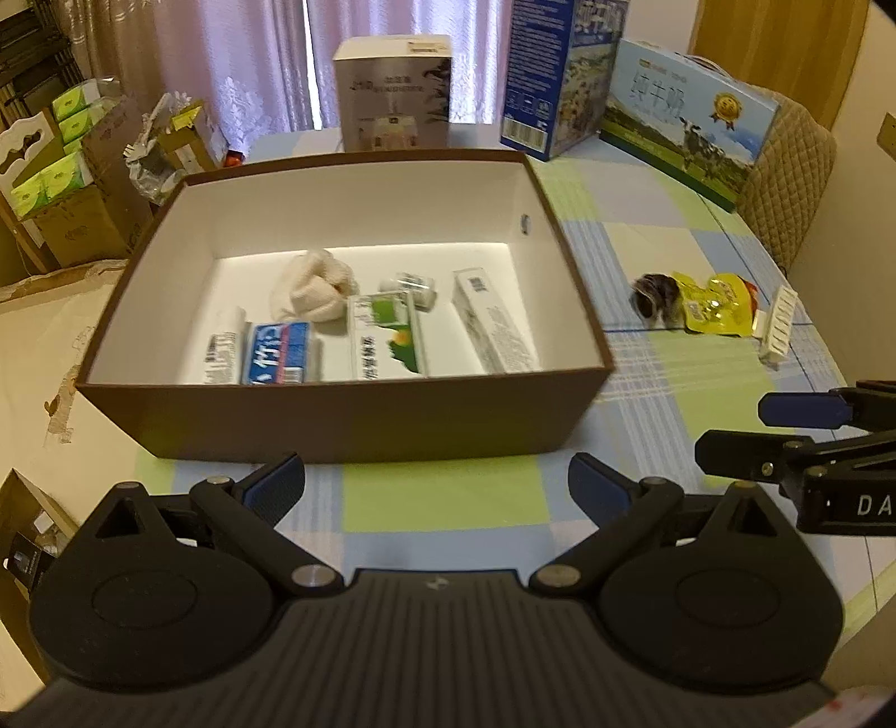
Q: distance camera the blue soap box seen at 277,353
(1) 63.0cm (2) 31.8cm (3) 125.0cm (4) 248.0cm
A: (2) 31.8cm
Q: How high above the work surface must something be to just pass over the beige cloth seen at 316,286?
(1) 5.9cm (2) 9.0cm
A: (1) 5.9cm
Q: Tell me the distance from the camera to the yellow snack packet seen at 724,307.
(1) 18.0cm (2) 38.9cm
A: (2) 38.9cm
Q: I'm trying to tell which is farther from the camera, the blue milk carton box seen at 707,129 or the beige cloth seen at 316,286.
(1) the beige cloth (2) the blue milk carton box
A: (2) the blue milk carton box
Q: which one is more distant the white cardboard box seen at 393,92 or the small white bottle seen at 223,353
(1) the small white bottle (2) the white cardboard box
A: (2) the white cardboard box
